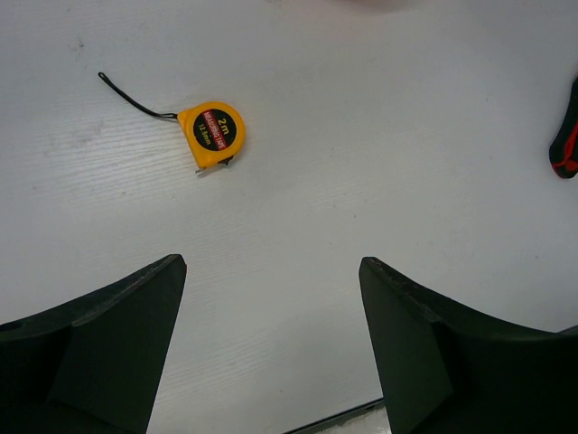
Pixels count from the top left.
How far the fingers are from the red-black utility knife located at (563, 149), in centimeters? A rough figure will do. -> 43 cm.
Does reaching the tape measure located at (213, 127) mean moving the hand left or right? -> Left.
What advance is still needed to bring the fingertips level with the tape measure located at (213, 127), in centimeters? A rough figure will do. -> 20 cm.
